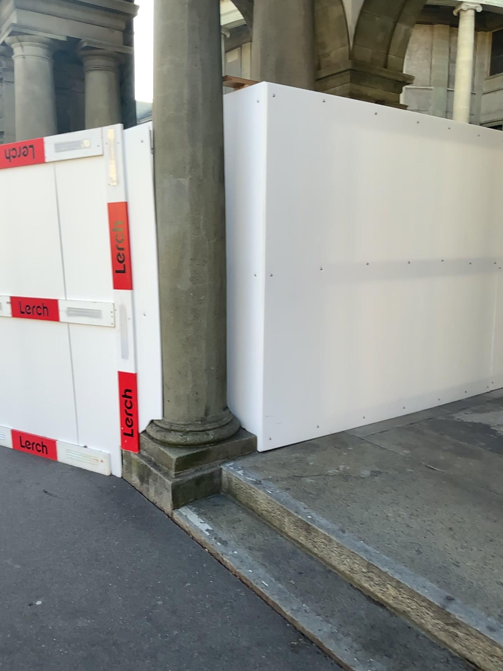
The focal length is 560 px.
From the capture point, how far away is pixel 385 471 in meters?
3.06

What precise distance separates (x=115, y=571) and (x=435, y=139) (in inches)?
133

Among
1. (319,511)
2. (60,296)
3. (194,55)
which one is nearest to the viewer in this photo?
(319,511)

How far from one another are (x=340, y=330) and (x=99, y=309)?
1516mm

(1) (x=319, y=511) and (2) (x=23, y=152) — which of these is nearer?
(1) (x=319, y=511)

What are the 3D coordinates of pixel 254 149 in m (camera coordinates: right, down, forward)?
(0.02, -1.00, 3.11)

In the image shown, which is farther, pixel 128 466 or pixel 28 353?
pixel 28 353

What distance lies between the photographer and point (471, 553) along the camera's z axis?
2301 millimetres

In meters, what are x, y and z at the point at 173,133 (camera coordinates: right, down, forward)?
(-0.41, -1.04, 2.97)

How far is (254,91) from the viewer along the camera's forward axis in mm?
3078

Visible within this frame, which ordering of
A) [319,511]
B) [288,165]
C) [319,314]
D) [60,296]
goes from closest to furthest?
1. [319,511]
2. [288,165]
3. [319,314]
4. [60,296]

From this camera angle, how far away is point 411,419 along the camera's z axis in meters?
4.00

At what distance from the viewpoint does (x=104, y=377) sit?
3516 mm

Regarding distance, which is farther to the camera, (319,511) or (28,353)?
(28,353)

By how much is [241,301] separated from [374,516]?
1.46 metres

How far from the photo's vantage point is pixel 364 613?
2180 mm

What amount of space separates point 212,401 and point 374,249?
1.45 meters

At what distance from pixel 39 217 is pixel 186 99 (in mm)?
1360

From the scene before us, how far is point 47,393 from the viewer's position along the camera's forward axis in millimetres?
3912

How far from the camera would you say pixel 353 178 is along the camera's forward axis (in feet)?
11.3

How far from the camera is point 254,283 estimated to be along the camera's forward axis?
10.5 ft

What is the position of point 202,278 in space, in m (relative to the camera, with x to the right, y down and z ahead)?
(-0.27, -0.28, 3.10)

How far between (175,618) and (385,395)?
224 centimetres
